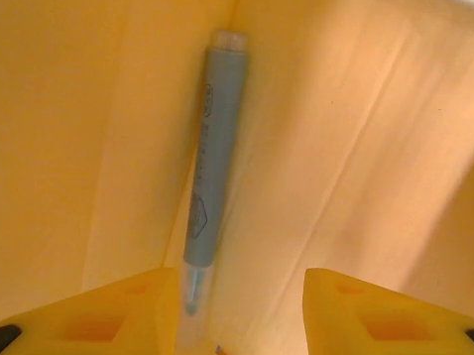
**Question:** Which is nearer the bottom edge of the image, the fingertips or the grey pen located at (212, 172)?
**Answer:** the fingertips

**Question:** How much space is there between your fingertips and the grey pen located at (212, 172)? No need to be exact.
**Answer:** roughly 4 cm

